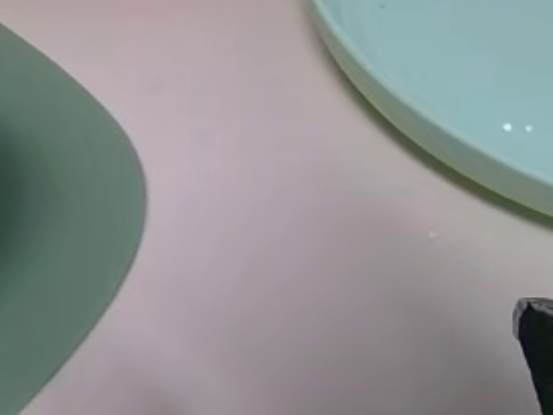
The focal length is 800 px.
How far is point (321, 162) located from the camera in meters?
0.228

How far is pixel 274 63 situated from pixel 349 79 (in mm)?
23

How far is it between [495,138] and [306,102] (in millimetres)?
54

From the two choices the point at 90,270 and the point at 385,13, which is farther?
the point at 385,13

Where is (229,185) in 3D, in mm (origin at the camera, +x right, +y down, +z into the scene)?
(-13, -6, 218)

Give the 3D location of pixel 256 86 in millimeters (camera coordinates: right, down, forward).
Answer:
(-7, -36, 246)

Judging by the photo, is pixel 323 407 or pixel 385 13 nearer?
pixel 323 407

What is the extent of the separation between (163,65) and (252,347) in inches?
4.04

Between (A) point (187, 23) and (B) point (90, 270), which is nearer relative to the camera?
(B) point (90, 270)

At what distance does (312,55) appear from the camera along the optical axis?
25.7 cm

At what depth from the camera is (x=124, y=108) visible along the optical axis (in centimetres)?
23.3

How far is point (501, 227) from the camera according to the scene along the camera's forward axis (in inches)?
8.64

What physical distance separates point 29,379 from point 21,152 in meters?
0.071

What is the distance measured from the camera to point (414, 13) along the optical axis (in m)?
0.268

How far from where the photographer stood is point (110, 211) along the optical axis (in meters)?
0.204

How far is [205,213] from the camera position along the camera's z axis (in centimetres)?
21.0

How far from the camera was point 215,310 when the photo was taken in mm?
189

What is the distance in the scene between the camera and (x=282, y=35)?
26.2cm

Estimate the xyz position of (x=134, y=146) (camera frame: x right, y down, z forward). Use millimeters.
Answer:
(-40, -17, 223)

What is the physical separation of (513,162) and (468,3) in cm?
8.6

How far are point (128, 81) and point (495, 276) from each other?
0.385 feet
